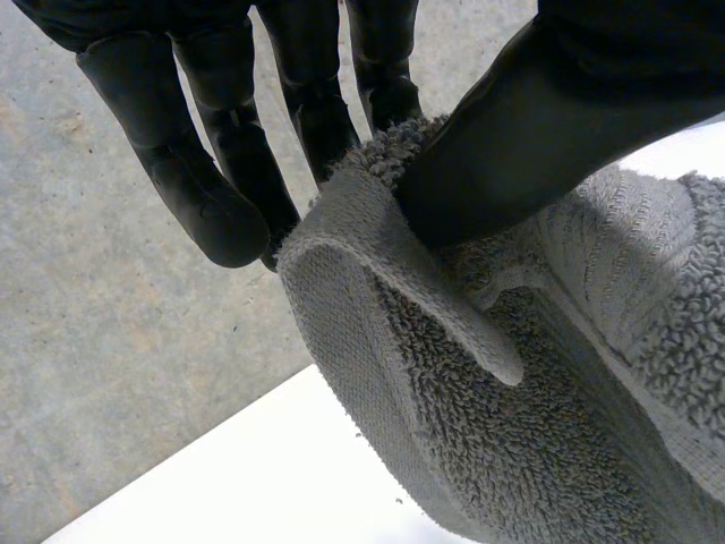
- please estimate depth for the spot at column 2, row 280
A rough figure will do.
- I'd estimate 50 cm.
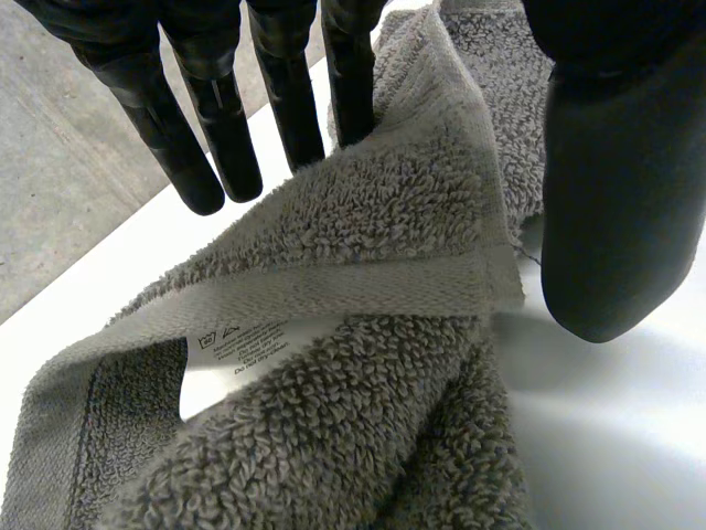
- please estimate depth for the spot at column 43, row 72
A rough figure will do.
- I'd estimate 50 cm.
